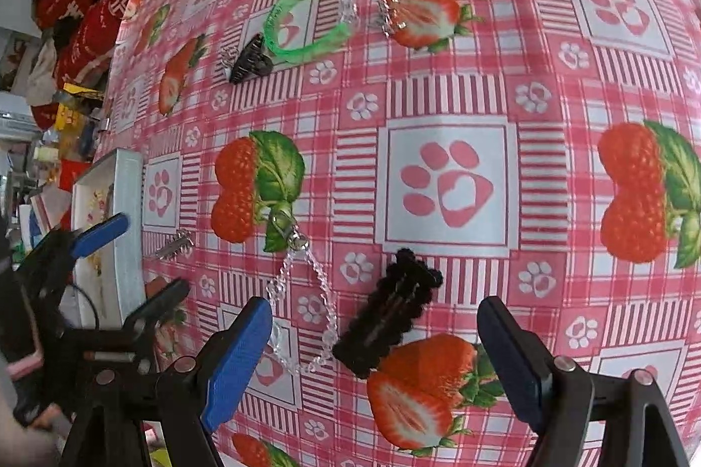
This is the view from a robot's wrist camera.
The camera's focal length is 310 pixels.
(1) Width of the black fuzzy hair clip greater than 6 cm?
Solution: no
(2) The black fuzzy hair clip and the box: which is further from the camera?
Solution: The box is further.
(3) How far is the pink strawberry-and-paw oilcloth from where the picture was taken, in centimeters?
Solution: The camera is 15.6 cm from the pink strawberry-and-paw oilcloth.
